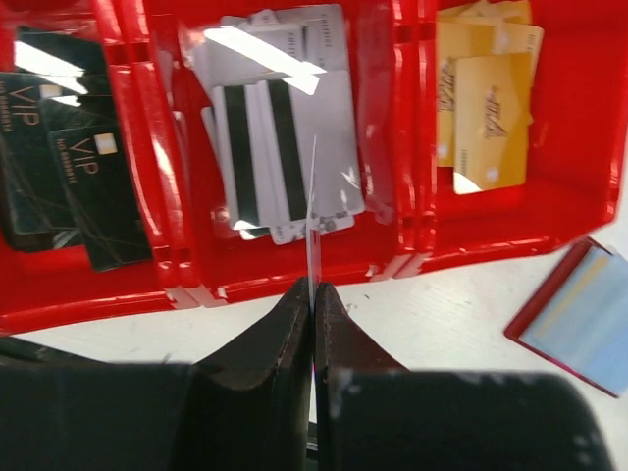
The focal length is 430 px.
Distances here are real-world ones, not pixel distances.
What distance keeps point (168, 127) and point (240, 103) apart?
0.222 ft

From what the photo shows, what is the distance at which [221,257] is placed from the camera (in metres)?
0.27

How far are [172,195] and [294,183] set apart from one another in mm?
87

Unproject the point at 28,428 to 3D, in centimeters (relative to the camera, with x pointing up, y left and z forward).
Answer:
(-1.4, 2.0, 3.1)

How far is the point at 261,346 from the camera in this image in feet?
0.28

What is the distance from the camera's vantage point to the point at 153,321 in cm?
30.4

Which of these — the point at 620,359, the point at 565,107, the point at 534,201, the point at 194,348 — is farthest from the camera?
the point at 620,359

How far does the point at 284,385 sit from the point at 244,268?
0.19 meters

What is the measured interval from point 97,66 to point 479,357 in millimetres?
347

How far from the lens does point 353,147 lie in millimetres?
263

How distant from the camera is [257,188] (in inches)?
10.29

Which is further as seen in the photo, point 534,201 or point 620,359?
point 620,359

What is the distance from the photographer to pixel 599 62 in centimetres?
22.2

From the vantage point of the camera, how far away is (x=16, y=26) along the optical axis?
230mm

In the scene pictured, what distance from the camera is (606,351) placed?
1.185ft

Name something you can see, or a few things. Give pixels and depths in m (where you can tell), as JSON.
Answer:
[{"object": "thin silver-white card", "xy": [312, 221]}, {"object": "three-compartment red tray", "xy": [554, 221], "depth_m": 0.272}]

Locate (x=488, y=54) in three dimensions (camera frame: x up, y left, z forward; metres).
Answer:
(0.112, -0.108, 0.258)

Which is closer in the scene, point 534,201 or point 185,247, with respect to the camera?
point 185,247
